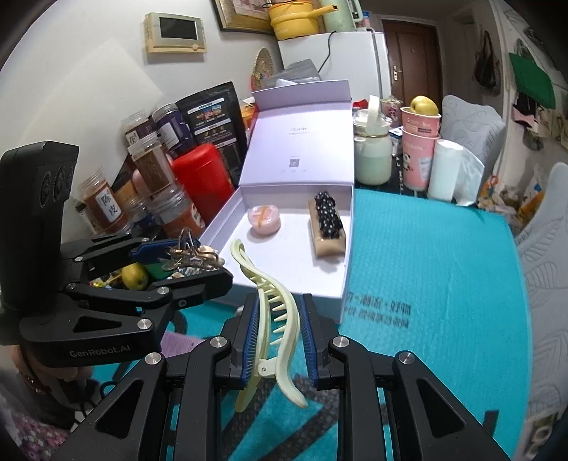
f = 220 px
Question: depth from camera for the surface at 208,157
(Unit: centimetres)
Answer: 37.3 centimetres.

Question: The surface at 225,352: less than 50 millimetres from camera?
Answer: No.

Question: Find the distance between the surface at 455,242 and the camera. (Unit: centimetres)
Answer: 27.5 centimetres.

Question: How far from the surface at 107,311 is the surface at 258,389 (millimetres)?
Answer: 184 millimetres.

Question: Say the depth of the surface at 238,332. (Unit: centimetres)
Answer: 8.3 centimetres.

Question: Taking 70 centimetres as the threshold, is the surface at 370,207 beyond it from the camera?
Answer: No.

